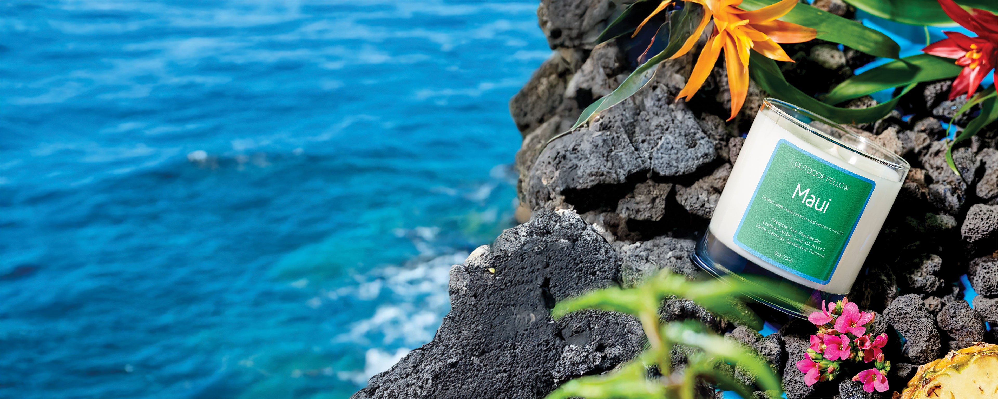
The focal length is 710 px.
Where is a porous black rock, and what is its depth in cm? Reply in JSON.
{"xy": [657, 258], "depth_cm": 38.4}
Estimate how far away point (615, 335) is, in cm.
34.4
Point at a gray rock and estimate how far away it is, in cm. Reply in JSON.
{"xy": [581, 165], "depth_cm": 40.7}
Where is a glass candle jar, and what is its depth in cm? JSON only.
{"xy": [800, 208], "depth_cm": 33.8}
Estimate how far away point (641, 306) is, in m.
0.35
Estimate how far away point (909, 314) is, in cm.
35.2
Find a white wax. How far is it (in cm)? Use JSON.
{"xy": [825, 152], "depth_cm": 33.4}
